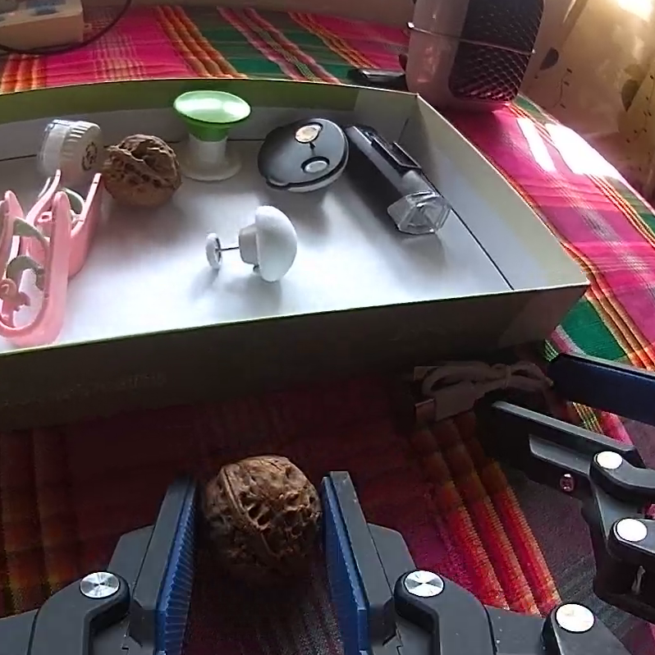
the on-screen vertical direction for getting the walnut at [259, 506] to the pink clip is up
To place the pink clip at the walnut, the robot would have to move it horizontally to the right in the image.
